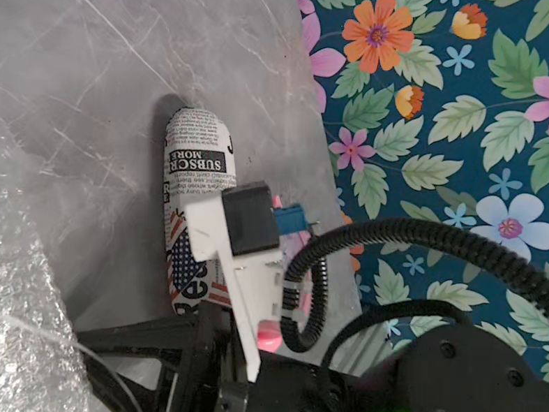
Seen from the camera, of the spot at pixel (529, 130) and the spot at pixel (271, 151) the further one is the spot at pixel (529, 130).
Seen from the camera, of the spot at pixel (93, 223) and the spot at pixel (368, 64) the further one is the spot at pixel (368, 64).
Seen from the camera, of the spot at pixel (79, 254) and the spot at pixel (352, 55) the further one is the spot at pixel (352, 55).
The direct distance between the spot at pixel (79, 254) and the spot at pixel (352, 55) works out to 19 inches.
The range from the camera to the spot at pixel (89, 211) is 11 inches.
Going straight from the spot at pixel (89, 211) to the spot at pixel (529, 130) covers 20 inches.
